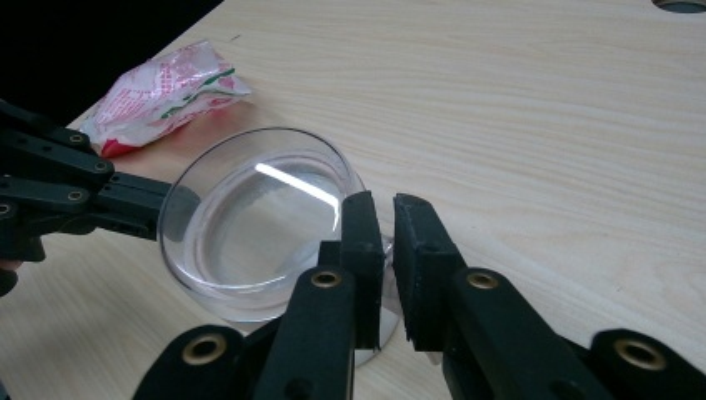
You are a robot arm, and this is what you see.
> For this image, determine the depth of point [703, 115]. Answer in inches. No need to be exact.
9 inches.
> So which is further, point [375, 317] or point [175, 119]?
Point [175, 119].
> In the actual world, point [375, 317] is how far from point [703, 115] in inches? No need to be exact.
11 inches.
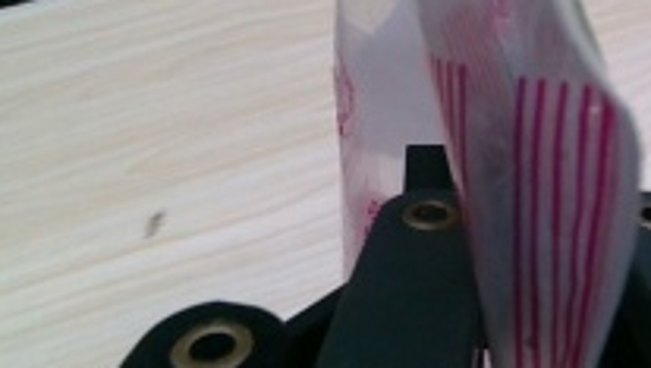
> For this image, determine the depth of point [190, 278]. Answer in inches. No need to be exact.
12 inches.
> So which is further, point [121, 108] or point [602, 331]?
Point [121, 108].
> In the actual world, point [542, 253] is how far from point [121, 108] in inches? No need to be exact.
14 inches.
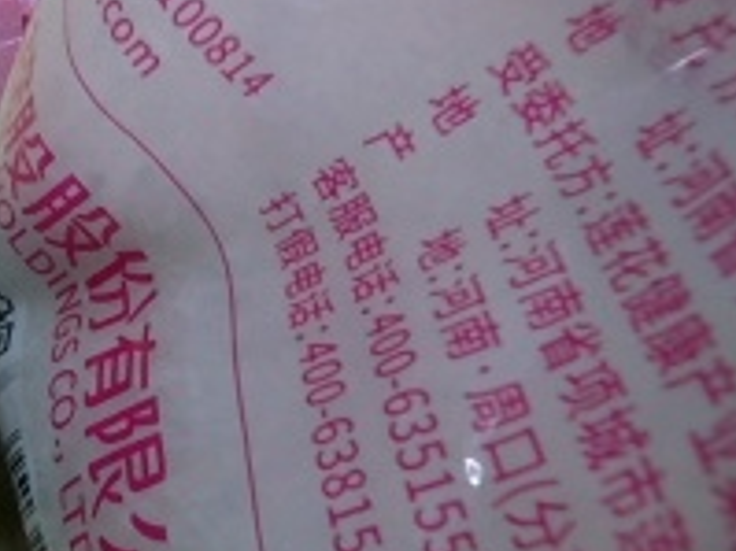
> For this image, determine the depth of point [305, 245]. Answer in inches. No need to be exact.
3 inches.
